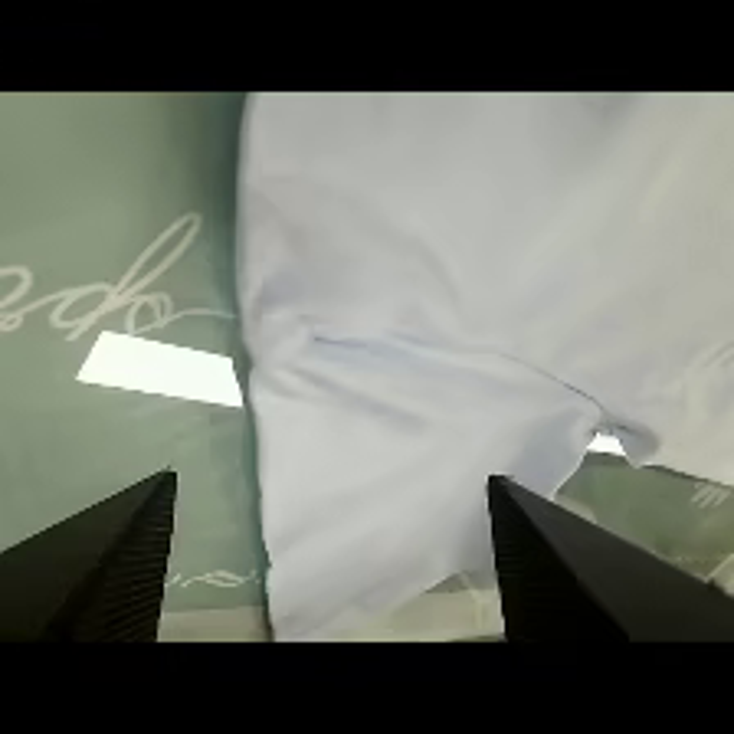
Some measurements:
The z-distance from the camera to point column 293, row 584 is 35.7 centimeters.
Along the camera's viewing axis, point column 270, row 224 is 22.5 centimeters out.
Point column 280, row 571 and point column 421, row 132 are 20.3 centimeters apart.
Point column 706, row 208 appears at a camera distance of 31.7 centimeters.
The distance between the camera and point column 421, row 132 comes out to 22.8 centimeters.
